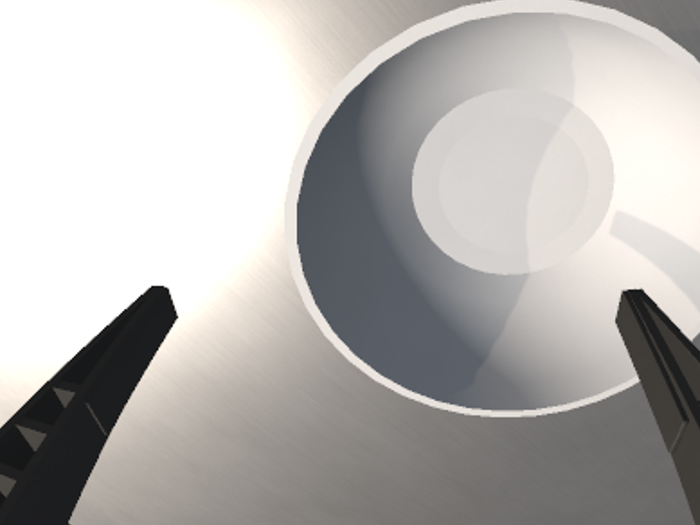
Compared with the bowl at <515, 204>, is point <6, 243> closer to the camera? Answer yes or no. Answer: No
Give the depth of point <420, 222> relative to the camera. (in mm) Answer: 155
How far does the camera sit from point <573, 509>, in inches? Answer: 9.6
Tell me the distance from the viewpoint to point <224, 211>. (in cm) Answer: 17.3
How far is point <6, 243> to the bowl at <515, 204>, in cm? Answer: 22.7
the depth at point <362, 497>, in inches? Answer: 10.2
